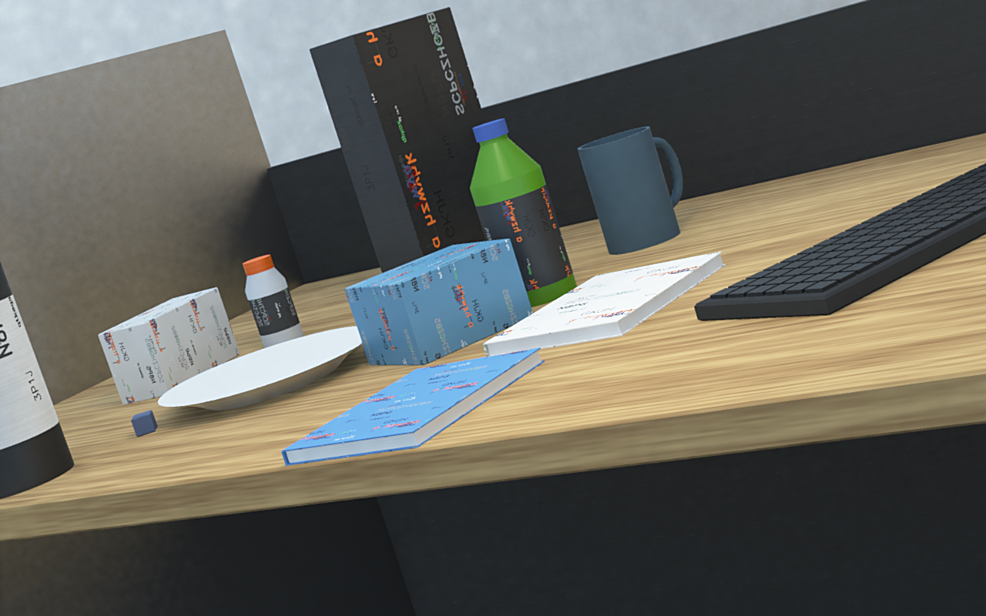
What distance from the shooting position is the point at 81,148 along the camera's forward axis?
6.176 ft

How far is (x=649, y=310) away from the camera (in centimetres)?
127.9

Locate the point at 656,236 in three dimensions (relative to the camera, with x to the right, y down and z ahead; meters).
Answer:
(0.159, -0.069, 1.597)

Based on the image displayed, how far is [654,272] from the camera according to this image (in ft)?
4.54

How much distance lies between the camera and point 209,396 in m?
1.50

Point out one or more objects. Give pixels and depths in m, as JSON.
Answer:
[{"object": "bottle", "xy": [520, 213], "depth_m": 1.458}, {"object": "box", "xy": [407, 132], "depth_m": 1.649}]

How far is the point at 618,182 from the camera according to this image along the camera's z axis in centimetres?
158.8

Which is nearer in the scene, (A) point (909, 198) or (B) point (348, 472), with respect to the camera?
(B) point (348, 472)

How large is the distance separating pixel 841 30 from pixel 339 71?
1.698 feet

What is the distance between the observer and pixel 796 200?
63.03 inches

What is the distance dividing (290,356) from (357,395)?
247mm

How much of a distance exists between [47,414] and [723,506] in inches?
34.01

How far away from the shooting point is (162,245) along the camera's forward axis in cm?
196.3

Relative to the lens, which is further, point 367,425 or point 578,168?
point 578,168

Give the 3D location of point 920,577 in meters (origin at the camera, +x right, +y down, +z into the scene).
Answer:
(0.477, 0.300, 1.836)

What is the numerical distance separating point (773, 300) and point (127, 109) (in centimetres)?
105.5

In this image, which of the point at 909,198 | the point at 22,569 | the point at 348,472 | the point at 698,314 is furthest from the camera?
the point at 22,569

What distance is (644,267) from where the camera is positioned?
142.4 centimetres
